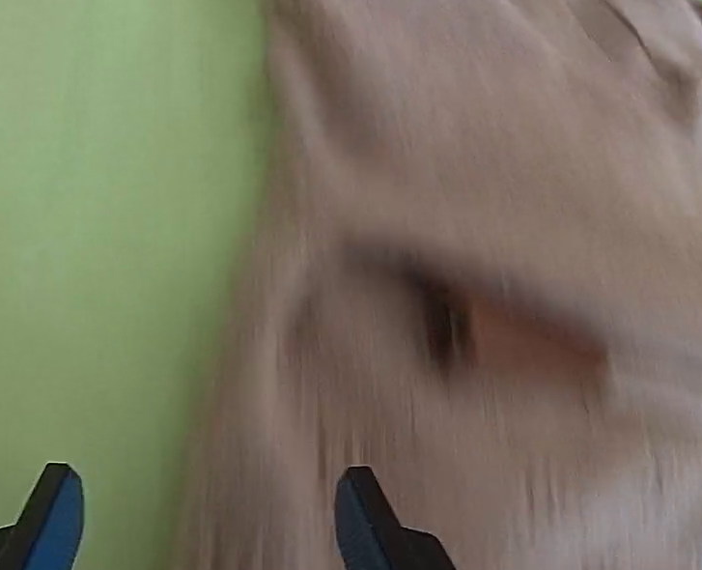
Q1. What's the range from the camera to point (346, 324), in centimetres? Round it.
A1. Maybe 18 cm.

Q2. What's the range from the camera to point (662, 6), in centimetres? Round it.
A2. Maybe 30 cm.

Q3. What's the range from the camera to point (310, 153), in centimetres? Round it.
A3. Maybe 19 cm.

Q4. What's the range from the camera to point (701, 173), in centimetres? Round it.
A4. Maybe 25 cm.

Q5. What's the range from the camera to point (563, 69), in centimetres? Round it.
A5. Maybe 26 cm.

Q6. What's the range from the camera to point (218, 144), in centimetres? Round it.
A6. Maybe 20 cm.

